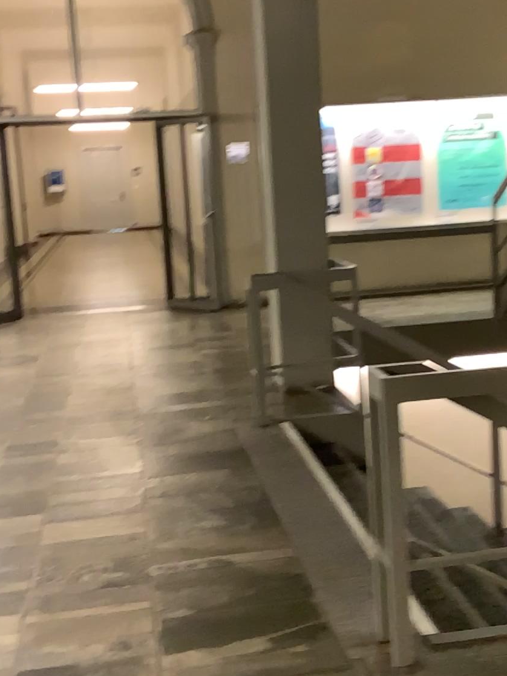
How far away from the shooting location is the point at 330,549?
3867 mm

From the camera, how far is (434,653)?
3.03 m

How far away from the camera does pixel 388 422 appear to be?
2914 millimetres

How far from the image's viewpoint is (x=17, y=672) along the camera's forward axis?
3096 mm

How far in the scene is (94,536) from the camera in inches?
165

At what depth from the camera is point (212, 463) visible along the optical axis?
16.5 feet

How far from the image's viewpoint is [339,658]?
3.05m

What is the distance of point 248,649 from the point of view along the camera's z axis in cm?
314

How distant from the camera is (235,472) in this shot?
16.0 feet
